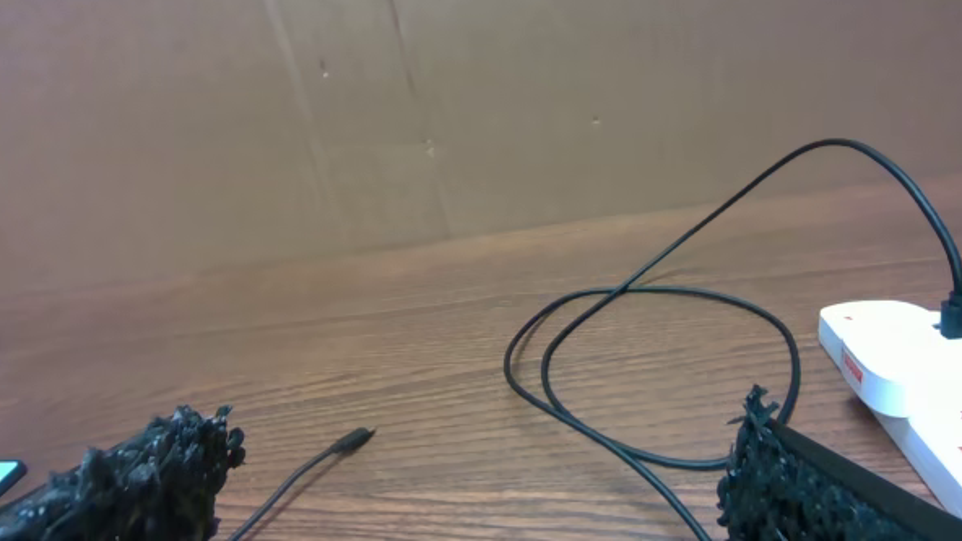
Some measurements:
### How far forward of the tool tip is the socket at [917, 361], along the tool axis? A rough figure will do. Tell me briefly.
Looks like 14 centimeters.

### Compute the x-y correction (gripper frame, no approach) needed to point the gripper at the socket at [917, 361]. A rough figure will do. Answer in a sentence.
You'd move 22 centimeters right and 9 centimeters down.

